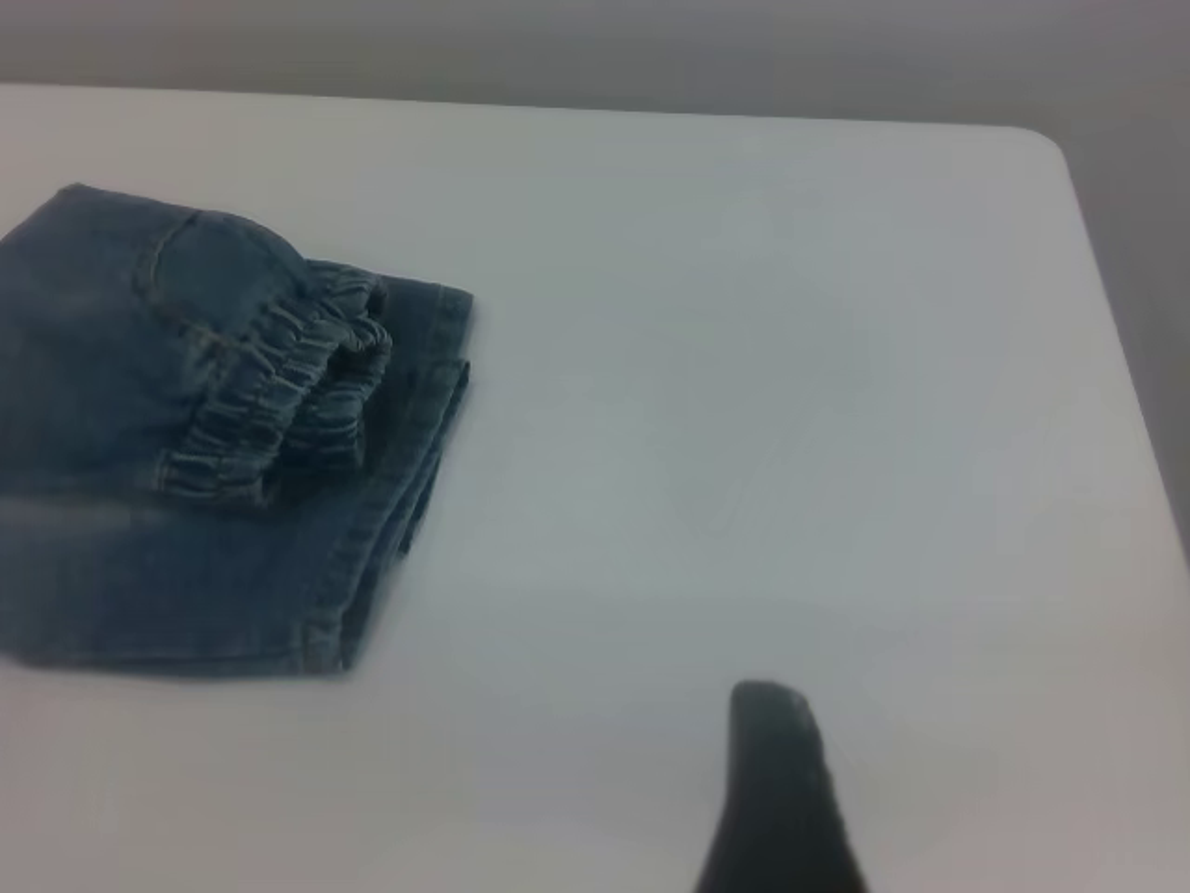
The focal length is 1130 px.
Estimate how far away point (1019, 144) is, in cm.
72.9
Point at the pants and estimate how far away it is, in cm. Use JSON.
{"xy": [110, 484], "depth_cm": 49.5}
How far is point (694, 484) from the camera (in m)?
0.551
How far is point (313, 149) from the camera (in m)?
0.711
